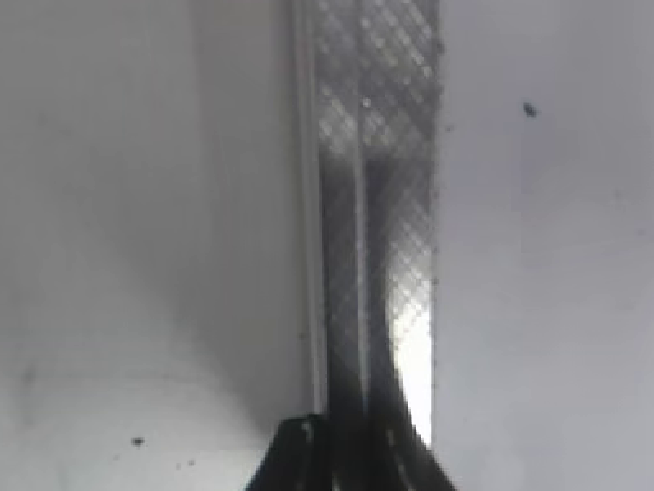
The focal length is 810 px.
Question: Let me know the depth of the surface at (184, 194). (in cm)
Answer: 10.8 centimeters

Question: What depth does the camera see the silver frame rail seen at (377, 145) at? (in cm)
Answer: 10.7 centimeters

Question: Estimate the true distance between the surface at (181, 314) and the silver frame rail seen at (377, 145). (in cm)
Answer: 3.6 centimeters

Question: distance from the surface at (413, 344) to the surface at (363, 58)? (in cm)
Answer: 4.1 centimeters

